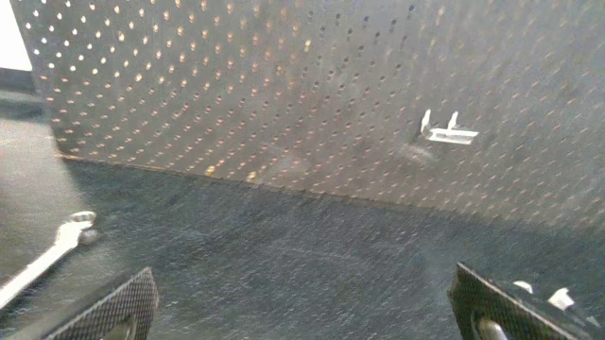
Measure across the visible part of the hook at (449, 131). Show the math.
Physical size ≈ 2.7 cm
Edges: (448, 142), (451, 116)
Apparent size = √((451 − 448)² + (142 − 116)²) = 26 px
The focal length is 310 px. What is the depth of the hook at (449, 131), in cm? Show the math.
Distance from the camera = focal length × physical size / apparent size = 310 × 2.7 / 26 = 32.2 cm
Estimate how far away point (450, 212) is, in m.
0.368
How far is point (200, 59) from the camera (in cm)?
32.2
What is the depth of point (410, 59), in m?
0.295
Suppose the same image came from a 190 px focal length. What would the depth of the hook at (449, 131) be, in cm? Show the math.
Distance from the camera = focal length × physical size / apparent size = 190 × 2.7 / 26 = 19.7 cm
